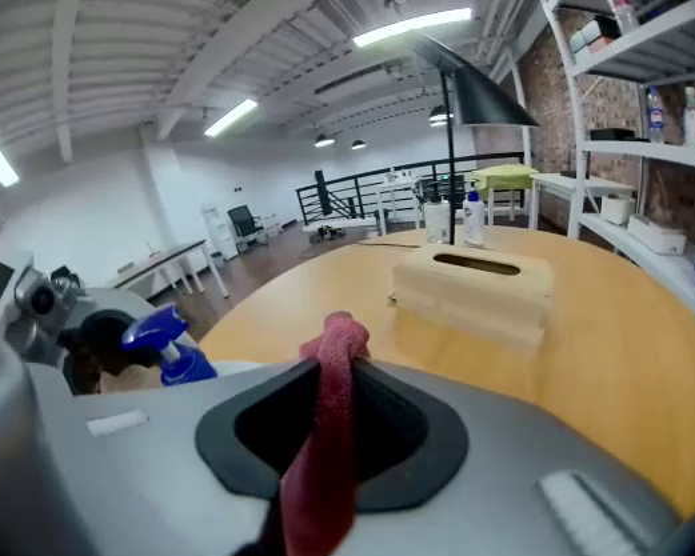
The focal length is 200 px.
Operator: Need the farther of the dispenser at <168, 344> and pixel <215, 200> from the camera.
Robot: pixel <215, 200>
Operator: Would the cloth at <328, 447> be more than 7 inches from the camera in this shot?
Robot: No.
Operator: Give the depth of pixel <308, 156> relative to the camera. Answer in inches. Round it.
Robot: 191
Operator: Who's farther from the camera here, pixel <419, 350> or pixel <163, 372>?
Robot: pixel <419, 350>
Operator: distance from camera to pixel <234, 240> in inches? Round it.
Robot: 137
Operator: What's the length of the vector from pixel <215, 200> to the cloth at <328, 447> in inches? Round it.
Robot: 168
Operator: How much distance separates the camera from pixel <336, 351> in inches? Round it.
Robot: 4
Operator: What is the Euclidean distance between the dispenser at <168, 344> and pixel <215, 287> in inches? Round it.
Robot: 115
